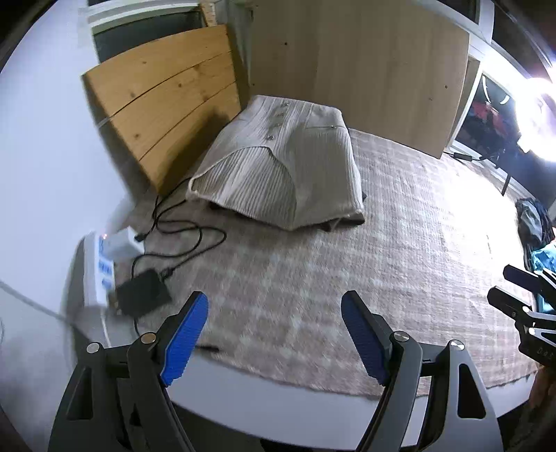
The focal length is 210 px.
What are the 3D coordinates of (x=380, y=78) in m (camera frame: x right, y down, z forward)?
(0.255, -0.378, 0.371)

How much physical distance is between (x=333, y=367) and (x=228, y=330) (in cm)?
15.5

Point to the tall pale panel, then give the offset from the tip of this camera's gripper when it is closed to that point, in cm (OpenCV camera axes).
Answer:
(361, 66), offset (21.0, -44.1, 24.0)

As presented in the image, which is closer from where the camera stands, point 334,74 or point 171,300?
point 171,300

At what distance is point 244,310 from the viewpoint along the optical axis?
28.8 cm

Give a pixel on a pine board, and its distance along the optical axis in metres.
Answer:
[163, 115], 0.334 metres

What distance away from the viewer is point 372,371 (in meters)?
0.064

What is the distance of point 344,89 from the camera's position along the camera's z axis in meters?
0.436

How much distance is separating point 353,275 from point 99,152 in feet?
1.583

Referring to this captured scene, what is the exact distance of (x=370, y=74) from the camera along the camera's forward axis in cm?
37.6

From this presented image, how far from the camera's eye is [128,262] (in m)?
0.305

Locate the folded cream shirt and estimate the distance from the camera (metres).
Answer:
(281, 167), 0.330 metres

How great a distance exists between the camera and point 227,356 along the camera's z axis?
0.248 metres

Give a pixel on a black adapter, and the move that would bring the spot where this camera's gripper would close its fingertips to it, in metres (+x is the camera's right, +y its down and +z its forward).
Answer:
(142, 296), offset (-0.184, 0.052, 0.118)

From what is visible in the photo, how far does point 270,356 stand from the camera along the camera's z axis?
0.253m

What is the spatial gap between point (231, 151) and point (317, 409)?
0.407 metres

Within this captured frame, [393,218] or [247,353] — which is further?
[393,218]

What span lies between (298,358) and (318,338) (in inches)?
1.57

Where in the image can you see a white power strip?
(101, 271)

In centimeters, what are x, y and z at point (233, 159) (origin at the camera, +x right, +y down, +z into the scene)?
(-6.8, -11.9, 32.5)

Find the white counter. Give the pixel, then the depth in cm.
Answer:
(226, 392), 22.0 cm

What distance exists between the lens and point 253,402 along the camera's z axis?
0.214m
